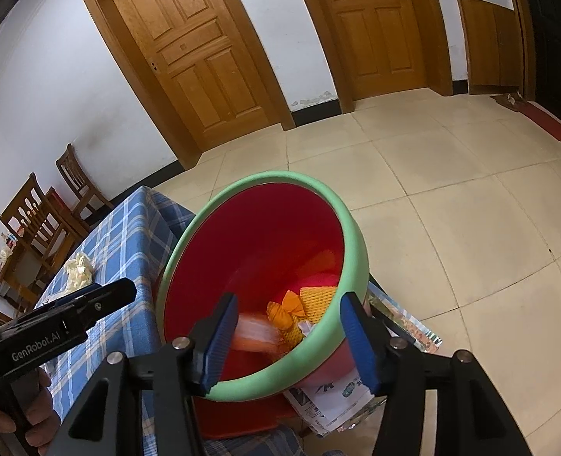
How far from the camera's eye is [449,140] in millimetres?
1004

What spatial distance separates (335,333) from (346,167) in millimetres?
1107

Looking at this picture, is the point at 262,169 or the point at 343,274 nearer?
the point at 343,274

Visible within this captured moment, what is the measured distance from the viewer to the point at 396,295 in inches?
25.13

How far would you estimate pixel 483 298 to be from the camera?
1.633 ft

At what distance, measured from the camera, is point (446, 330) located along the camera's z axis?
498mm

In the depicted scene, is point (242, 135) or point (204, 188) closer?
point (204, 188)

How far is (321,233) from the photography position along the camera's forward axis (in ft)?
1.044

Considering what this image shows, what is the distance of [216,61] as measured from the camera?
1439 mm

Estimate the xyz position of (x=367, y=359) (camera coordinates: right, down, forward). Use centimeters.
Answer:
(3.1, 4.7, 7.3)

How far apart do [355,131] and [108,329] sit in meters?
1.504

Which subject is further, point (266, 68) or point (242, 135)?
point (242, 135)

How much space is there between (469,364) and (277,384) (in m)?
0.120

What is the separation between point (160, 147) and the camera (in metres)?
1.741

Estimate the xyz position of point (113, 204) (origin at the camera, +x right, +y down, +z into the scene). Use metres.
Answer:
(-1.794, -0.273, 2.096)

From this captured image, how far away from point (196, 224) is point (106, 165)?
7.282 feet

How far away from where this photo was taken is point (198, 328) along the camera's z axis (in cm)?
8.6
